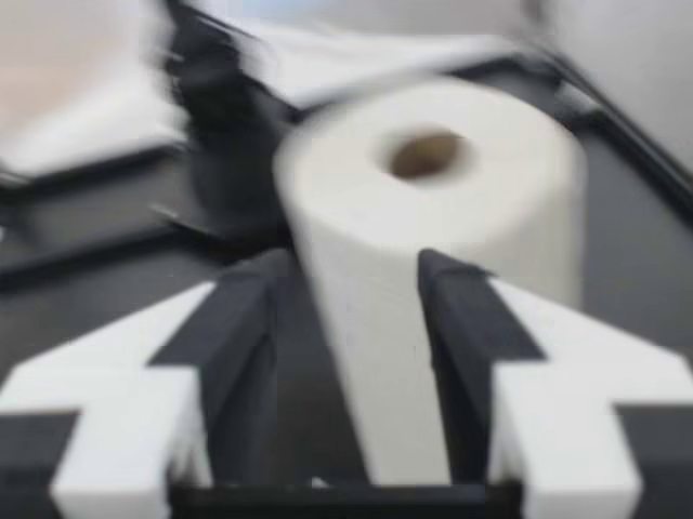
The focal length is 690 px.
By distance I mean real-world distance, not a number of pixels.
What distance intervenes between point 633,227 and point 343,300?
0.455 m

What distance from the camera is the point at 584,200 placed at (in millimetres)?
729

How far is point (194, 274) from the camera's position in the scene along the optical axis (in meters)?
0.724

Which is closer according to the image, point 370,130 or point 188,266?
point 370,130

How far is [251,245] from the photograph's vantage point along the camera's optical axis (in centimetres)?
72.3

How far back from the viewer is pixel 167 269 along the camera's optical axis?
2.414 ft

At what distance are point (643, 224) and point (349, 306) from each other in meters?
0.462

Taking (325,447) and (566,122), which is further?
(566,122)

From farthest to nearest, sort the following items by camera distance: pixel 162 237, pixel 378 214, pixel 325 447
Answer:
pixel 162 237, pixel 325 447, pixel 378 214

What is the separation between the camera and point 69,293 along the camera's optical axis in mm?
730

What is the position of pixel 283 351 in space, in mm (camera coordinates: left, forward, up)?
(54, 622, -74)

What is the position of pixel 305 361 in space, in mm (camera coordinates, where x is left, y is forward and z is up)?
(33, 610, -82)

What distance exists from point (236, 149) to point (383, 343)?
43.0 centimetres

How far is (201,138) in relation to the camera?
2.335ft

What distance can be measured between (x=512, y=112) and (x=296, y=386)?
323mm

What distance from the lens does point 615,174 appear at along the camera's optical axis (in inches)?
29.67

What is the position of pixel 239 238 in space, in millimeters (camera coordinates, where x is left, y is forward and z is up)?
(107, 716, 32)

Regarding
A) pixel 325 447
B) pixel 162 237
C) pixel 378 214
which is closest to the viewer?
pixel 378 214

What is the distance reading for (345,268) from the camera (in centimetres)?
32.0

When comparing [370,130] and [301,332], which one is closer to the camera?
[370,130]

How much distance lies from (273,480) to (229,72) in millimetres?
379

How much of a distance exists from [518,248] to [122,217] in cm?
61.9

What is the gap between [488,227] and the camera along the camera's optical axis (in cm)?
29.3
